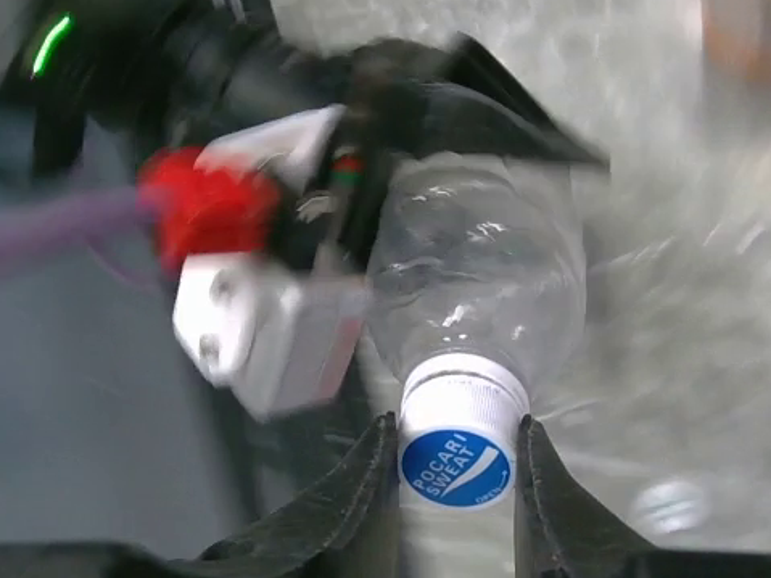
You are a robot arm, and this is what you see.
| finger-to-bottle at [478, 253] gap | 6 centimeters |
